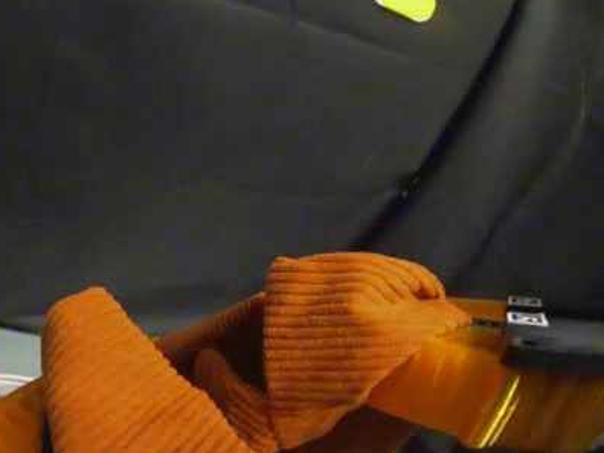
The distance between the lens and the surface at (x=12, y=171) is 23 in.
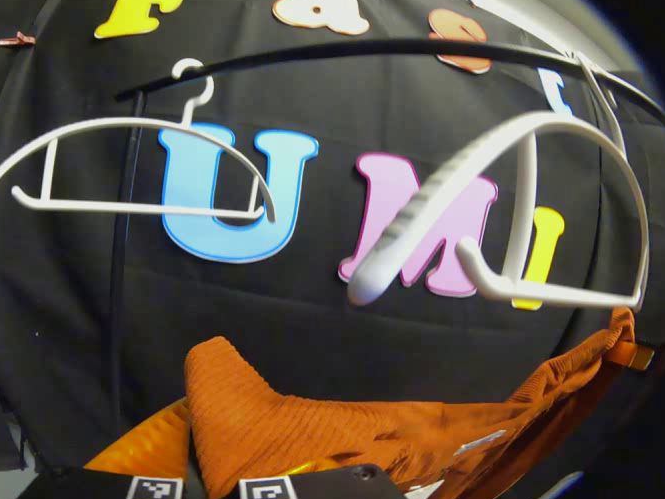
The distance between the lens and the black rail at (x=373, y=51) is 8 in.
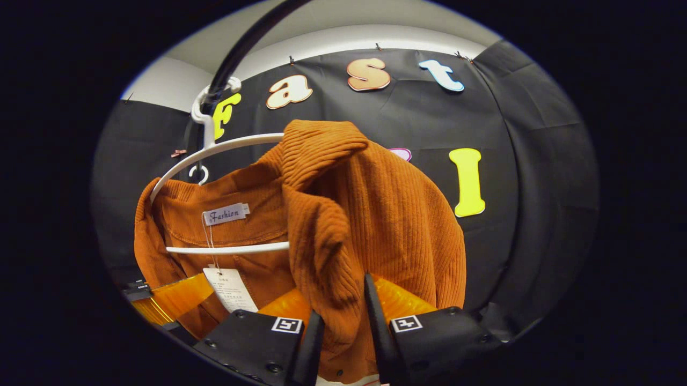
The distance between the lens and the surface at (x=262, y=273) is 5 in.
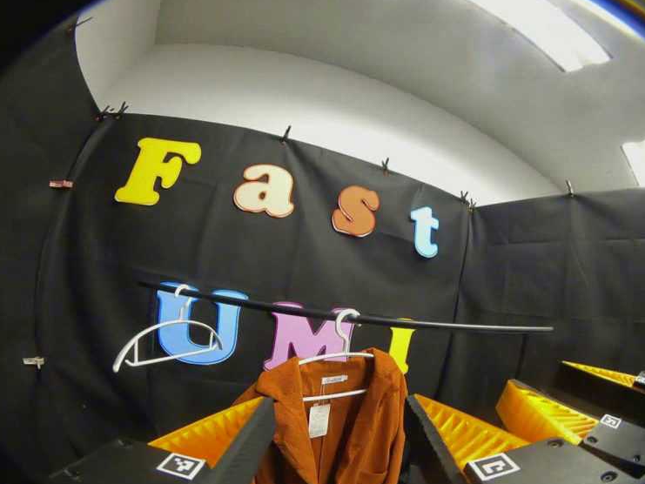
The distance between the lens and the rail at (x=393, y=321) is 18 in.
